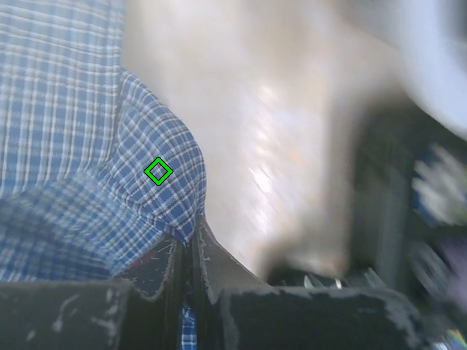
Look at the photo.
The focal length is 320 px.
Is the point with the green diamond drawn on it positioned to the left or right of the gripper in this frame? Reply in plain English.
In this image, the point with the green diamond drawn on it sits on the gripper's left.
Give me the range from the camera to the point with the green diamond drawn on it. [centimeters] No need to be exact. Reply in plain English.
The distance between the lens and the point with the green diamond drawn on it is 14 cm.
